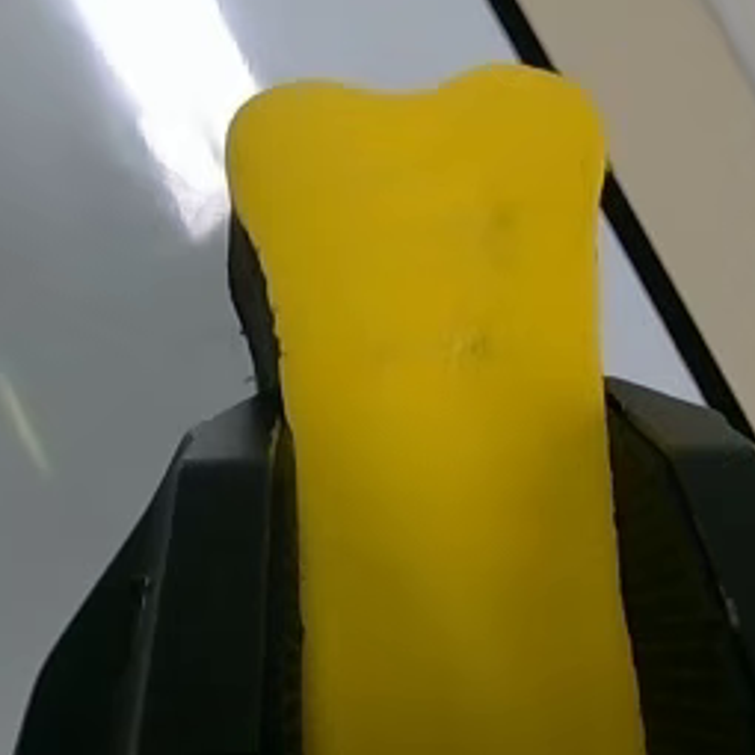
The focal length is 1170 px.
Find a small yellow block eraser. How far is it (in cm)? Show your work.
Location: (424, 223)
Opposite edges: (298, 503), (607, 471)
Size in the image = √((607 − 298)² + (503 − 471)²) = 311 px
True size ≈ 2.3 cm
Depth = focal length × true size / size in the image = 1170 × 2.3 / 311 = 8.7 cm
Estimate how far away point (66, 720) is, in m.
0.065
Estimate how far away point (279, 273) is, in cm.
9.0
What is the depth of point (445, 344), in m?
0.089
